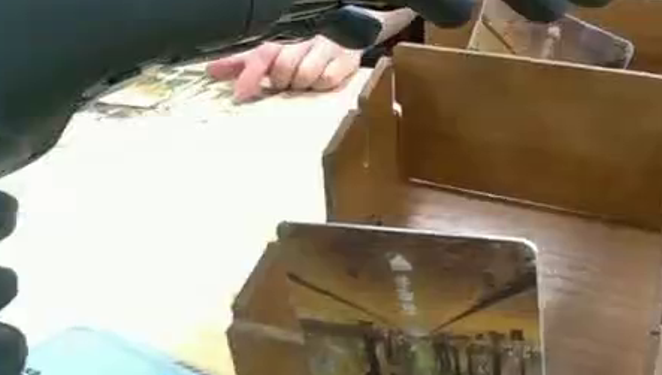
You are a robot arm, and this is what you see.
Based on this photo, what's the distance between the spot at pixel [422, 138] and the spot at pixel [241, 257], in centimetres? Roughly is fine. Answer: approx. 17 centimetres
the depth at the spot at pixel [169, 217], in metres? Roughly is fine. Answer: approx. 0.40 metres
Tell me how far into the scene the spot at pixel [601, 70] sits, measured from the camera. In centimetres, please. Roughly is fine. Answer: approx. 18 centimetres
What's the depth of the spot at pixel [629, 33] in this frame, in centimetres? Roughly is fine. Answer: approx. 20 centimetres
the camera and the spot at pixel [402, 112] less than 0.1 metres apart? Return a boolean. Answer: false
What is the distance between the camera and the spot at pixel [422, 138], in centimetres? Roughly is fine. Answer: approx. 22 centimetres
